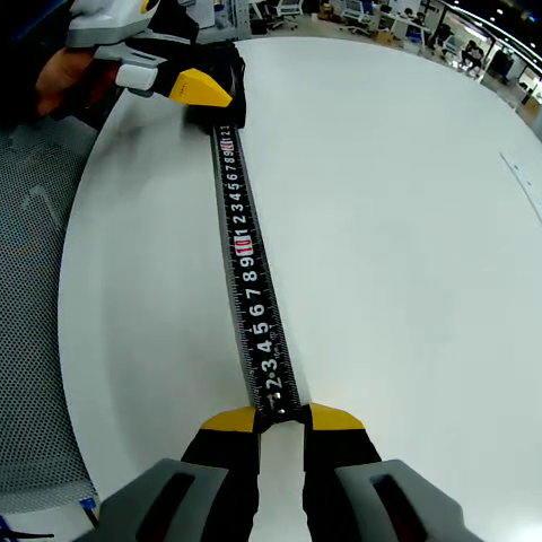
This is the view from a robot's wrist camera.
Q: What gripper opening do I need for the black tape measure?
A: Somewhere near 2.2 cm.
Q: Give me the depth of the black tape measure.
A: Somewhere near 11.9 cm.
